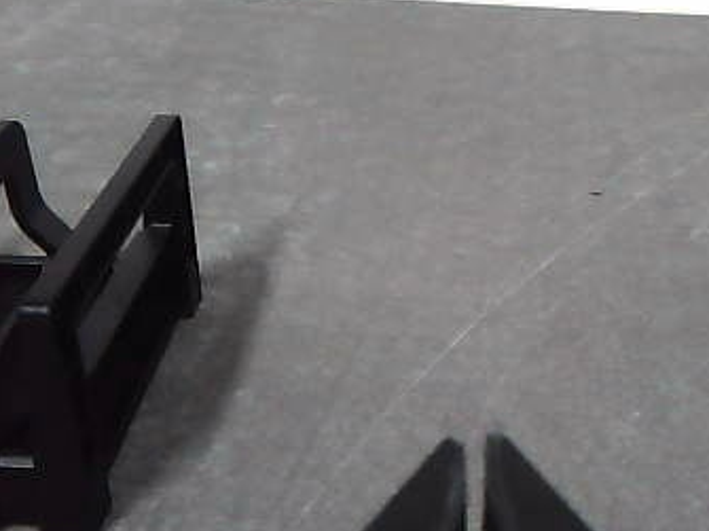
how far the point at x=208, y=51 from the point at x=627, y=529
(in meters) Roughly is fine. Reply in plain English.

Measured point to point, the point at x=208, y=51 and the point at x=627, y=529 are 0.43 meters apart.

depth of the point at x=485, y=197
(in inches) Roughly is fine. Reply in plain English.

The point at x=485, y=197 lies at roughly 18 inches from the camera.

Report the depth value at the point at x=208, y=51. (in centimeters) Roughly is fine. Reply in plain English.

The camera sees the point at x=208, y=51 at a depth of 62 centimeters.

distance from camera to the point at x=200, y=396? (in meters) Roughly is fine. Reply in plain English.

The point at x=200, y=396 appears at a camera distance of 0.34 meters.

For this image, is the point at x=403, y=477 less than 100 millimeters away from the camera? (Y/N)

N

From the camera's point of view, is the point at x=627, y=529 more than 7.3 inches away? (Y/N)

Y

